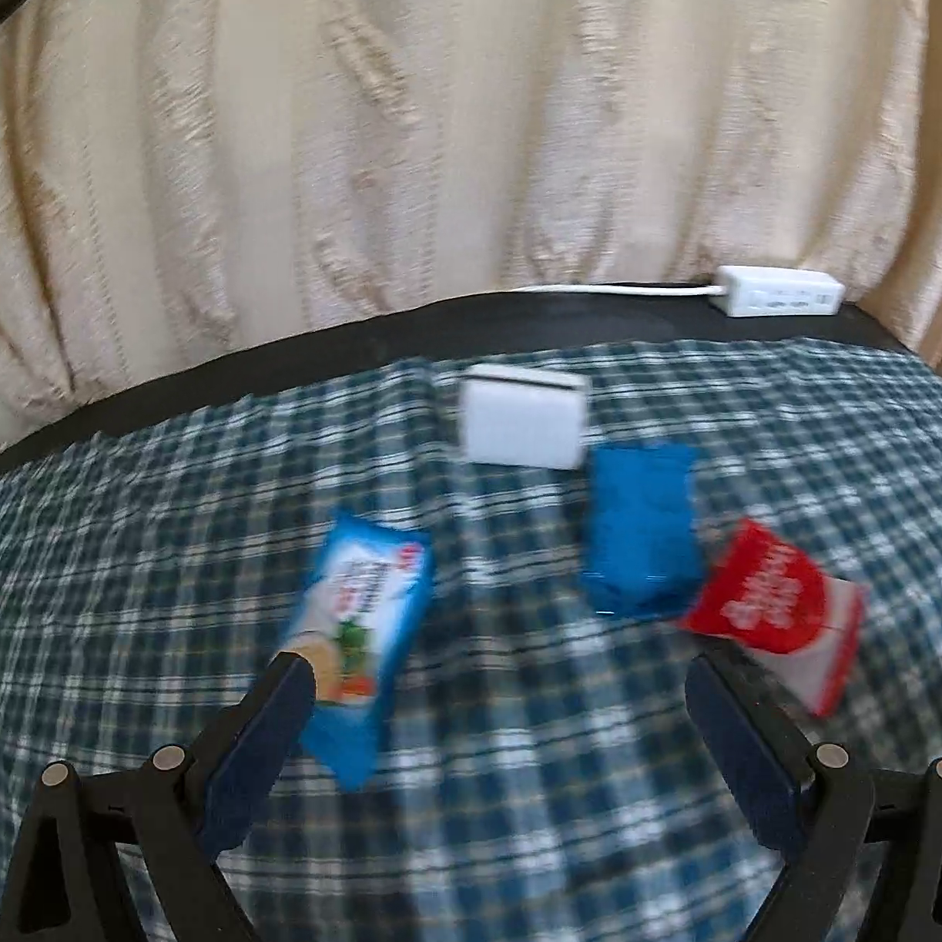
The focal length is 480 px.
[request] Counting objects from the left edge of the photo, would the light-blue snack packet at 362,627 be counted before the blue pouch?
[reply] yes
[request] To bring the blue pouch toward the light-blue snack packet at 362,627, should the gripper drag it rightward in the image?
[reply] no
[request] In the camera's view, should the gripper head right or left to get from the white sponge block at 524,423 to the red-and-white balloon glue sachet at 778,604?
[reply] right
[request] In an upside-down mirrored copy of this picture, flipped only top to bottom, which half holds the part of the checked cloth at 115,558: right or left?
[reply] left
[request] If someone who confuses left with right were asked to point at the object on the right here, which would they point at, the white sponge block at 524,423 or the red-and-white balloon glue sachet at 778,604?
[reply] the white sponge block
